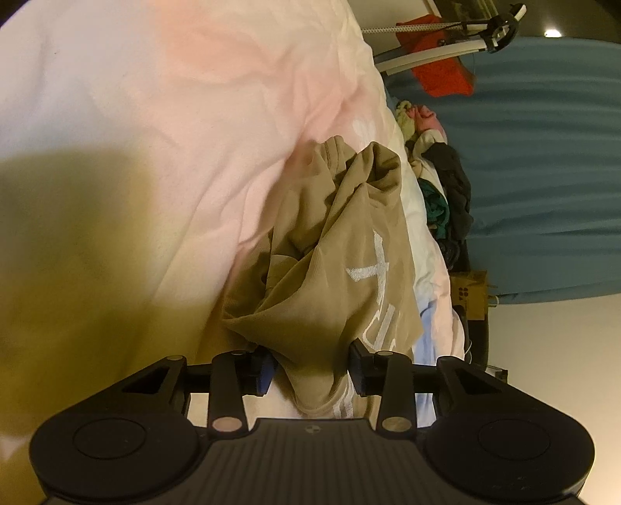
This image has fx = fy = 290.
how far away is the spot at pixel <223, 363> from the camera in this shot
(in centimetres) Roughly is fine.
Answer: 9
how far away is the spot at pixel <101, 343> from the camera in this shot
(in centimetres) Roughly is fine.
Answer: 8
how far away is the spot at pixel <505, 82> from the camera in this shot
(in centimetres) Roughly is fine.
Answer: 93
how far away is the spot at pixel <85, 350> from the camera in this shot
(in centimetres) Roughly is fine.
Answer: 8
how far away is the spot at pixel <128, 113> from the camera in this shot
(in centimetres) Roughly is fine.
Answer: 9
